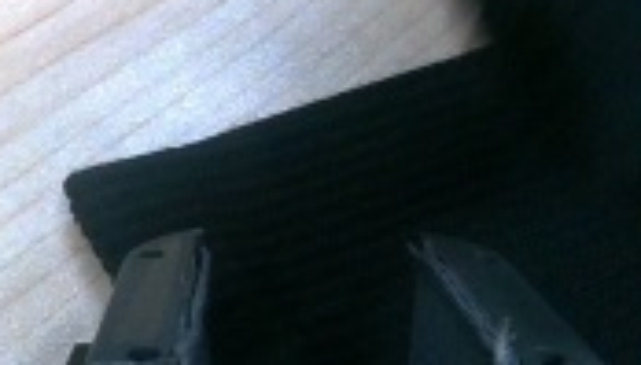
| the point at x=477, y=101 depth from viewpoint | 14 centimeters |
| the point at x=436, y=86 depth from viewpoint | 14 centimeters |
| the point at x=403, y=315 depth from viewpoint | 11 centimeters |
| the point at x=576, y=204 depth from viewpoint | 13 centimeters |
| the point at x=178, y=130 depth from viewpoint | 14 centimeters |
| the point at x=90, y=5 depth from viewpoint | 15 centimeters |
